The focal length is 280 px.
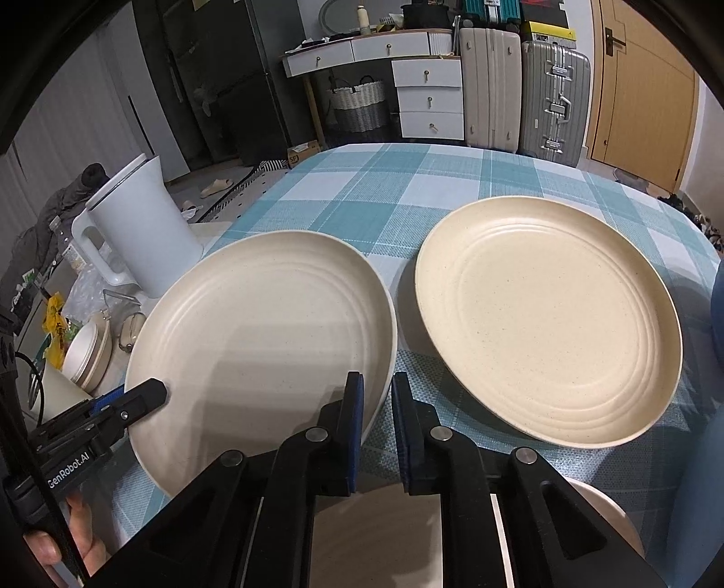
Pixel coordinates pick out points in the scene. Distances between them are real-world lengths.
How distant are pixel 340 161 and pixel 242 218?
0.567 ft

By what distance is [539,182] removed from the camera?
0.922ft

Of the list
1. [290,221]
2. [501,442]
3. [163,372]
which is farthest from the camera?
[290,221]

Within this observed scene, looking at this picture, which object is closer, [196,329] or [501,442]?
[501,442]

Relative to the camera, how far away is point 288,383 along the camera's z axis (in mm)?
159

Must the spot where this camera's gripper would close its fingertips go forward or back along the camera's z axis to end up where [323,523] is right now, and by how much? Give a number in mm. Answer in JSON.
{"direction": "back", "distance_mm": 34}

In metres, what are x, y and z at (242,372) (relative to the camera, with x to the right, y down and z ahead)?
(-0.089, 0.042, 0.167)

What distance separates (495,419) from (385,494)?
0.248 feet

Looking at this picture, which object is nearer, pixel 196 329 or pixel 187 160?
pixel 196 329

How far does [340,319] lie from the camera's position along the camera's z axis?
0.601ft

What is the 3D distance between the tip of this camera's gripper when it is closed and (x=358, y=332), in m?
0.052

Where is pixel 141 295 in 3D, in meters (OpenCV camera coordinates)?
(-0.417, -0.027, 0.364)

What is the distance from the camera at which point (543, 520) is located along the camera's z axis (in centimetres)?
4.0

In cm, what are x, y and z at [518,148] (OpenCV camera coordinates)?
(86.1, -97.0, 128.9)

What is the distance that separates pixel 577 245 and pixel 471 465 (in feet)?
0.767

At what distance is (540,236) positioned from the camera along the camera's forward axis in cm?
21.2

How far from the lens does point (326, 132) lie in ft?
5.726

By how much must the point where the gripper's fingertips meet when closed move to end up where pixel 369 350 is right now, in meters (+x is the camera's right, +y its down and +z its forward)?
(-0.004, -0.013, 0.033)

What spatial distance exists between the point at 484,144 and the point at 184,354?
1753 millimetres

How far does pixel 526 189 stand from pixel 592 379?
0.236 meters

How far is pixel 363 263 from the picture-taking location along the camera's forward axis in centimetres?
18.7

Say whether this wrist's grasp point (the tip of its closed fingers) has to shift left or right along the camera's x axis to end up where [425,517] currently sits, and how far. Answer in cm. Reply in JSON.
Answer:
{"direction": "right", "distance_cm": 2.1}

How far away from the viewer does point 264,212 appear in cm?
31.3

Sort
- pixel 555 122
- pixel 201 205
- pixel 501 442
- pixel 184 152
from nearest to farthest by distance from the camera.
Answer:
pixel 501 442
pixel 555 122
pixel 201 205
pixel 184 152

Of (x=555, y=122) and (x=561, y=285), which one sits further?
(x=555, y=122)

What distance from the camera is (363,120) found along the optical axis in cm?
148.4

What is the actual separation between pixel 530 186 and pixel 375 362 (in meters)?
0.288
